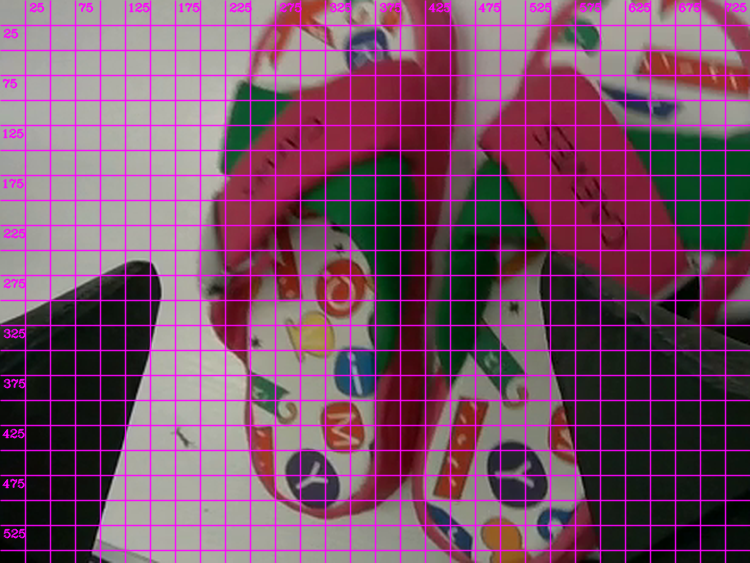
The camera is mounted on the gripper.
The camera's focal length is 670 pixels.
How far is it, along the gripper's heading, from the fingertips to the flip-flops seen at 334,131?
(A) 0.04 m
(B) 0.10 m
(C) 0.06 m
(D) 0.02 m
(B)
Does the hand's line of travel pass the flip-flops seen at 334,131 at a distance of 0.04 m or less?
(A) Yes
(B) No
(B)
